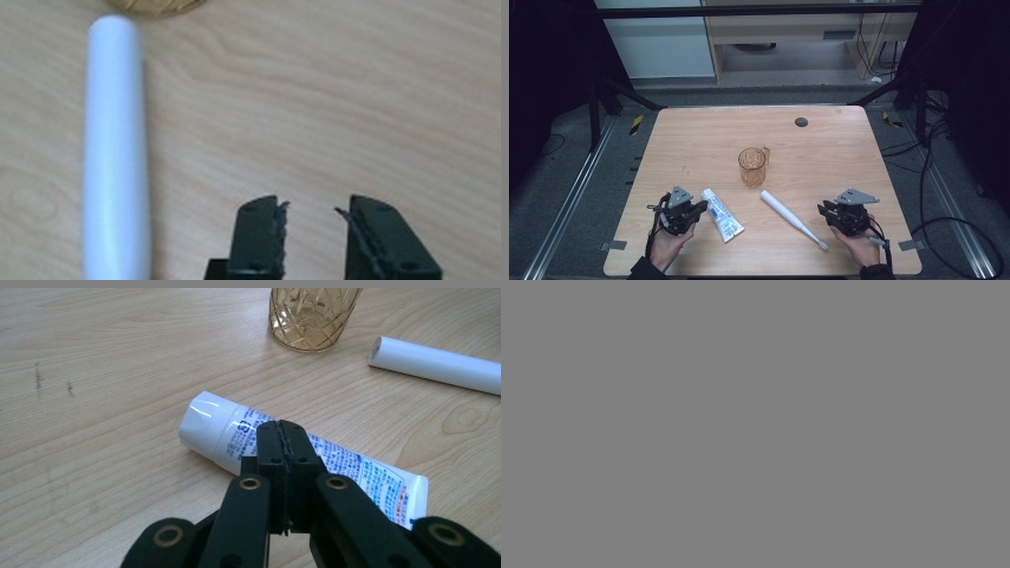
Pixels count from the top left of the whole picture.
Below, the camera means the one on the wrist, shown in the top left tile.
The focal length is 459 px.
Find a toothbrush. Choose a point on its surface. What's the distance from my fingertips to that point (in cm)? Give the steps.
Where the fingertips would meet: at (311, 230), depth ≈ 11.2 cm
Toothbrush: at (116, 173), depth ≈ 17.2 cm
Ahead = object depth - fingertip depth = 17.2 - 11.2 = 6.0 cm
Right of the fingertips ≈ -6.8 cm
Down from the fingertips ≈ -1.8 cm
Distance = sqrt(ahead^2 + right^2 + down^2) = sqrt(6.0^2 + (-6.8)^2 + (-1.8)^2) = 9.2 cm
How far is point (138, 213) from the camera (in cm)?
16.8
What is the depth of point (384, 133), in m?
0.202
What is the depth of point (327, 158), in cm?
19.6
